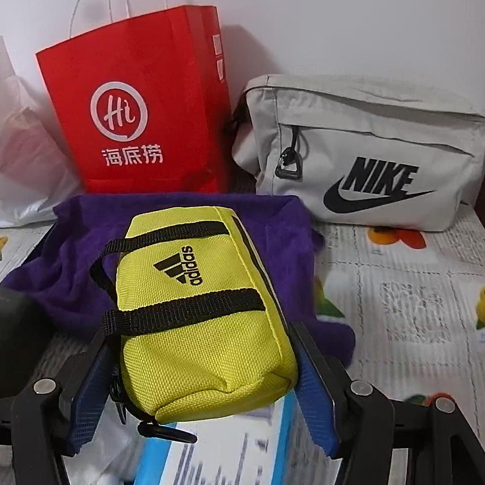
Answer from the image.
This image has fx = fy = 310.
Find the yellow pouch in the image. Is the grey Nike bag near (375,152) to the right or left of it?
right
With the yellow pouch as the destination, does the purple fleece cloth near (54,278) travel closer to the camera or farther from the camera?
closer
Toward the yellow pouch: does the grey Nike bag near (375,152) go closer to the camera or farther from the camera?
closer
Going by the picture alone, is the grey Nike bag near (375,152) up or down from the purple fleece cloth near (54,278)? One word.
up
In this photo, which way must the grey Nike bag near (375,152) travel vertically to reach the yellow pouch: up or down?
down
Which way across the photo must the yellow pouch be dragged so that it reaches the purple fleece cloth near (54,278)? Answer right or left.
left
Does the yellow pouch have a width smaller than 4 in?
yes
